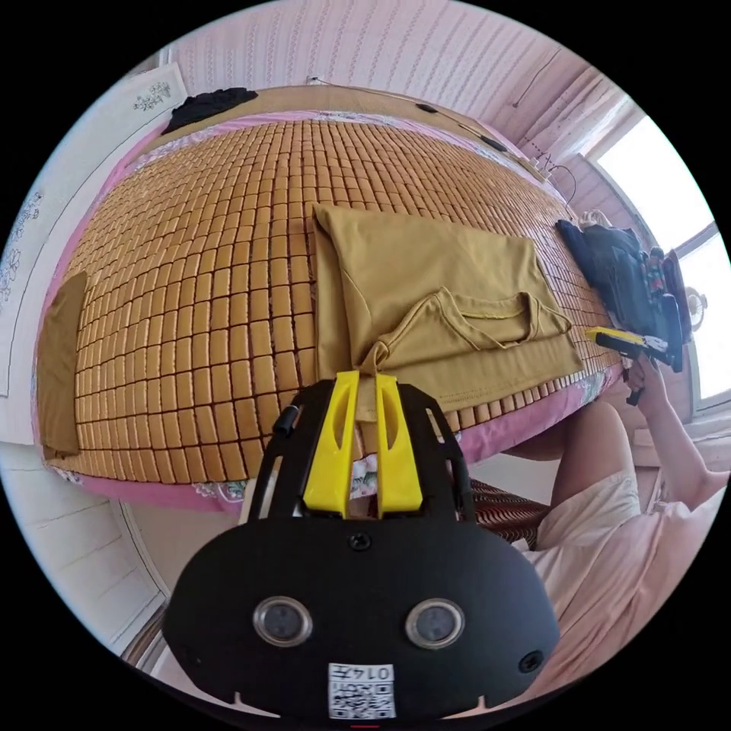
Q1. Give a pixel on the bamboo mat, and its distance along the optical axis in centimetres. Answer 'skip' if you can't see it.
A1. x=192, y=266, 19.3 cm

Q2. Estimate the distance between the camera and the spot at pixel x=384, y=225.
A2. 25.9 cm

